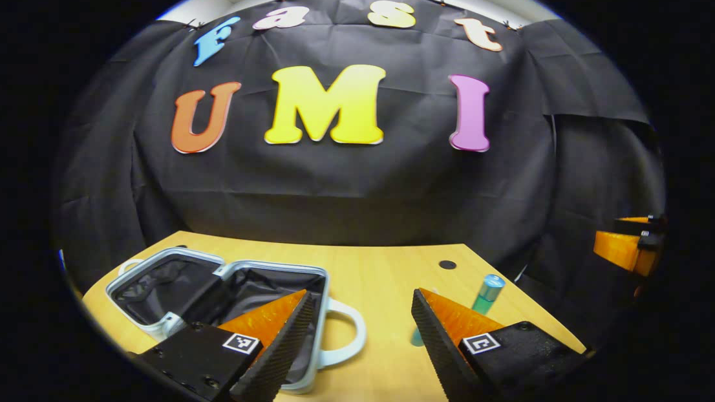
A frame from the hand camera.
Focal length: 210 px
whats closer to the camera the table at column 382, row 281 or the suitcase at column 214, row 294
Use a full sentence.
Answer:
From the camera's viewpoint, the closer of the table at column 382, row 281 and the suitcase at column 214, row 294 is the suitcase.
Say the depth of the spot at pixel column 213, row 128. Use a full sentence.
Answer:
The photo places the spot at pixel column 213, row 128 at a depth of 0.523 m.
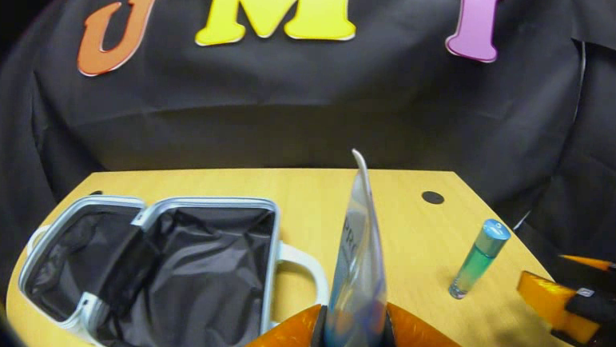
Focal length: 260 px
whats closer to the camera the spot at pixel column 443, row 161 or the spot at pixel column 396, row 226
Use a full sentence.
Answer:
From the camera's viewpoint, the closer of the spot at pixel column 443, row 161 and the spot at pixel column 396, row 226 is the spot at pixel column 396, row 226.
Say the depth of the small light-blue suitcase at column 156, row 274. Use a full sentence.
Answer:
The photo places the small light-blue suitcase at column 156, row 274 at a depth of 0.289 m.
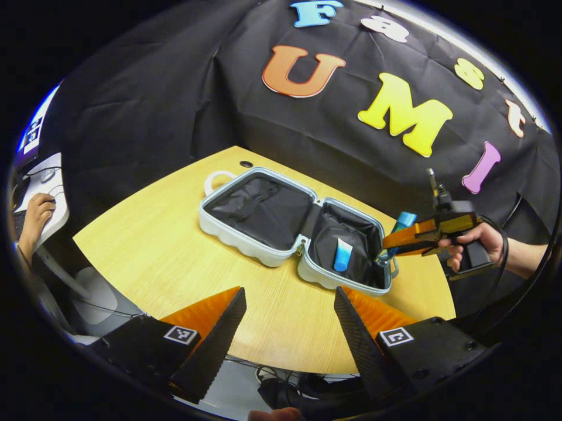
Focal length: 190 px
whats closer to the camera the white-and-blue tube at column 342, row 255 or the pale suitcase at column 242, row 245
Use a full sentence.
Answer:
From the camera's viewpoint, the closer of the white-and-blue tube at column 342, row 255 and the pale suitcase at column 242, row 245 is the pale suitcase.
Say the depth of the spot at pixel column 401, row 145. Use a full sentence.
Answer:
The photo places the spot at pixel column 401, row 145 at a depth of 0.560 m.
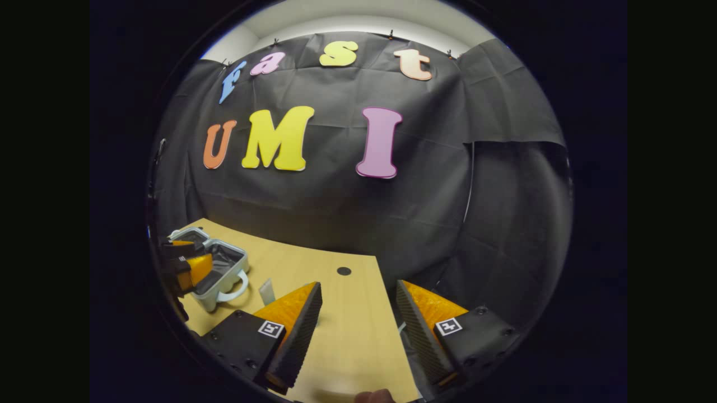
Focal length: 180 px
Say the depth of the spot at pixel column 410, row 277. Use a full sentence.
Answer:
The photo places the spot at pixel column 410, row 277 at a depth of 0.891 m.
